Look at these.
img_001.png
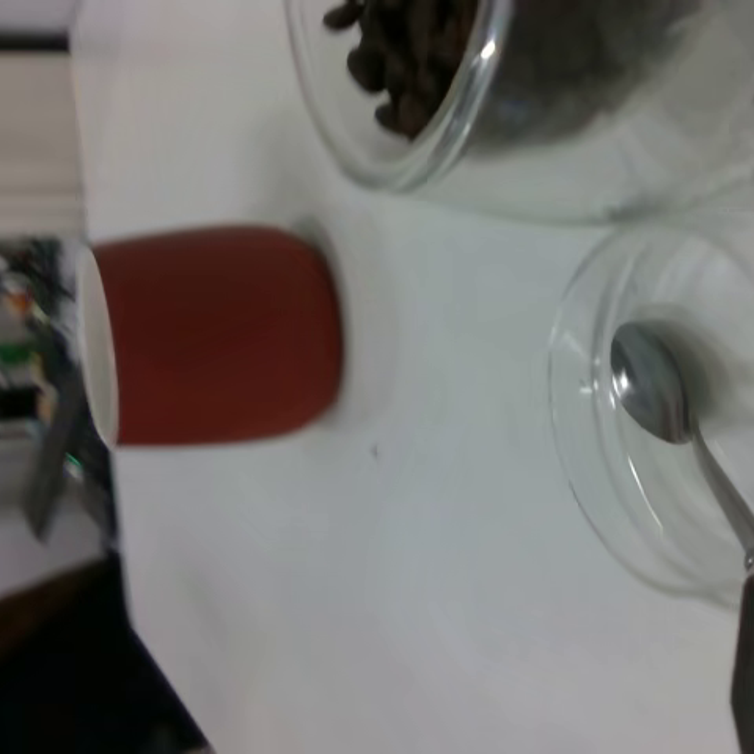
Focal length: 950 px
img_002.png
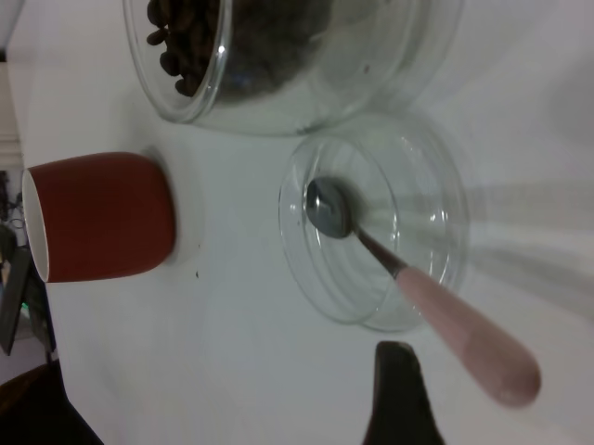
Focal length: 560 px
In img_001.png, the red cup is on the left.
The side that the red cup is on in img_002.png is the left.
